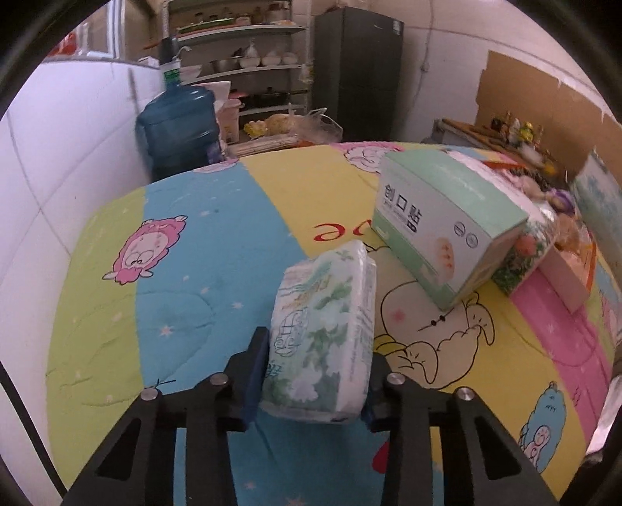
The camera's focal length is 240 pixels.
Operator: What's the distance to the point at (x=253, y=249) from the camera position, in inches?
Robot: ~6.6 inches
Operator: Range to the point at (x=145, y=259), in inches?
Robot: ~6.4 inches
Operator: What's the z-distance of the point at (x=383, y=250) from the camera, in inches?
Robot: ~6.6 inches
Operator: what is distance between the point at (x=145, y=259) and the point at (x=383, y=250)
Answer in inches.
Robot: ~7.4 inches
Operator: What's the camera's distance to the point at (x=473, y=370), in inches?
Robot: ~4.3 inches
